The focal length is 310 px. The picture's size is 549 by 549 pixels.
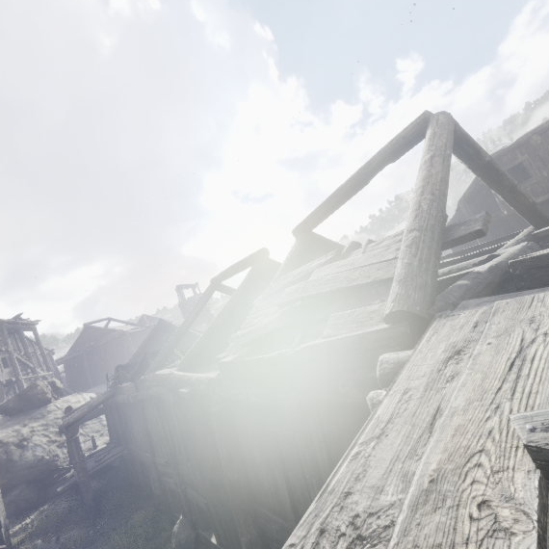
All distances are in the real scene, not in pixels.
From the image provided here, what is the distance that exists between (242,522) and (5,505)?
759 inches

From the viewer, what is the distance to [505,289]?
4.50m

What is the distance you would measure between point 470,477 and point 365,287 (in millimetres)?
3336

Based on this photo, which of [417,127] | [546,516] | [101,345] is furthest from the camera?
[101,345]

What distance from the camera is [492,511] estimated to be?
1.11 m

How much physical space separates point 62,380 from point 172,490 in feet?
95.4

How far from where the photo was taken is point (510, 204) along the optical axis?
794 centimetres

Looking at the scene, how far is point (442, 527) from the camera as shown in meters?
1.16

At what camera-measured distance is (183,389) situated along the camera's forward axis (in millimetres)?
7392

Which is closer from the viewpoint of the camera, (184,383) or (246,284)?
(184,383)

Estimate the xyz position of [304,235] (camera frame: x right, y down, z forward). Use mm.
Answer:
(948, -1228, 9733)

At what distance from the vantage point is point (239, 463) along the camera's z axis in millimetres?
6278

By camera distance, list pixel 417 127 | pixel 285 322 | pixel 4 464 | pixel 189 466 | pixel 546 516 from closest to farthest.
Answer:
pixel 546 516 < pixel 285 322 < pixel 417 127 < pixel 189 466 < pixel 4 464

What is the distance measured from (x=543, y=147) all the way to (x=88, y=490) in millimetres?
26110

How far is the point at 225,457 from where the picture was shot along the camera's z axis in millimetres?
6241

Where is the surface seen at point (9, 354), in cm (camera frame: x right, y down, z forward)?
(-2334, 708, 2676)

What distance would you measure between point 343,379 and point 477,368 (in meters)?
2.01

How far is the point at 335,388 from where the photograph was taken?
3.80 m

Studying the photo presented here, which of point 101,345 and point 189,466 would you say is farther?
point 101,345

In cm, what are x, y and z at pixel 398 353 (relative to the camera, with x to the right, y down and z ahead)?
(107, 69, 269)

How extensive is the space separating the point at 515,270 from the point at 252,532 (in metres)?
6.64

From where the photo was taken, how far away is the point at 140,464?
1385 centimetres

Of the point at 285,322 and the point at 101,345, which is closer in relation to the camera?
the point at 285,322
